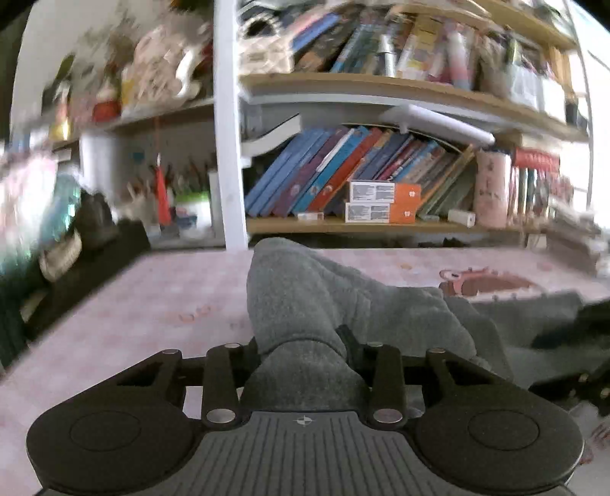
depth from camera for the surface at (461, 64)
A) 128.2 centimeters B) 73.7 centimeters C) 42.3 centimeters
C) 42.3 centimeters

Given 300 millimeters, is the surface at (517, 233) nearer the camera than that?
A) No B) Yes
A) No

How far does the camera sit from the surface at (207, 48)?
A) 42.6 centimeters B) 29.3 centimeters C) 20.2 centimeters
A) 42.6 centimeters

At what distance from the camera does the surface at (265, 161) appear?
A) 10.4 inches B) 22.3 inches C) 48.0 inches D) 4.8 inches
B) 22.3 inches

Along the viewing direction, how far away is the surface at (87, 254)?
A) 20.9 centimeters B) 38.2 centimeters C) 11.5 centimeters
B) 38.2 centimeters

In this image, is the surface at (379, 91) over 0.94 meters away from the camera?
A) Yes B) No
B) No

